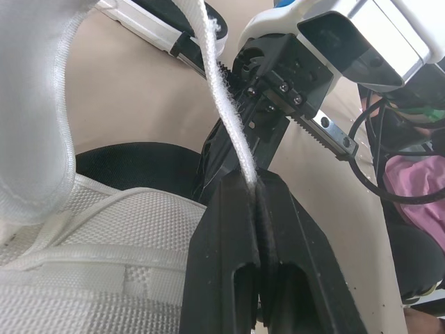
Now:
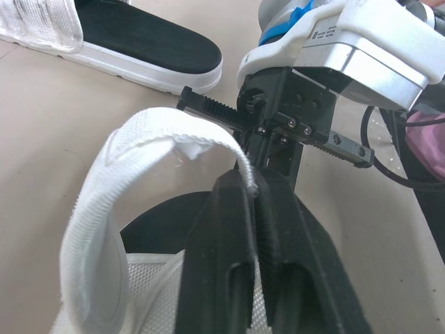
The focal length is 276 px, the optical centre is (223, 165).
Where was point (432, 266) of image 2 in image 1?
[386, 282]
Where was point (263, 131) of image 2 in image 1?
[253, 92]
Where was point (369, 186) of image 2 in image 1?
[343, 195]
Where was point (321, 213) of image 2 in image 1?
hidden
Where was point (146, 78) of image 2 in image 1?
[145, 29]
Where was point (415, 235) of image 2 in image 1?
[377, 250]
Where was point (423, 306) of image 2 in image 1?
[371, 316]
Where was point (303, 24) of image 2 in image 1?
out of view
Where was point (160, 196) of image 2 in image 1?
[131, 142]
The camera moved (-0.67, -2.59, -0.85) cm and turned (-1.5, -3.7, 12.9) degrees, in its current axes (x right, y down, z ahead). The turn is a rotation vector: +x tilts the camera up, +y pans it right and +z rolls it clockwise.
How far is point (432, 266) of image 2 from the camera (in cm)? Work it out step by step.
Same point in image 1: (386, 282)
Lens distortion: small
With the camera's turn undone = (386, 282) rotated by (1.5, 3.7, -12.9) degrees = (432, 236)
Parallax in y = 236 − 266 = -30 px
Pixels from centre = 236 − 165 = 71 px
Depth = (focal length × move down − pixels from centre × move ahead) / parallax = (276 × (-2.59) − 71 × (-0.85)) / (-30) = (-714.84 − (-60.35)) / (-30) = -654.49 / (-30) = 21.8 cm
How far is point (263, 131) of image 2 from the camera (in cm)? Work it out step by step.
Same point in image 1: (253, 92)
Lens distortion: small
With the camera's turn undone = (253, 92) rotated by (1.5, 3.7, -12.9) degrees = (253, 77)
Parallax in y = 77 − 131 = -54 px
Pixels from centre = 77 − 165 = -88 px
Depth = (focal length × move down − pixels from centre × move ahead) / parallax = (276 × (-2.59) − (-88) × (-0.85)) / (-54) = (-714.84 − 74.8) / (-54) = -789.64 / (-54) = 14.6 cm
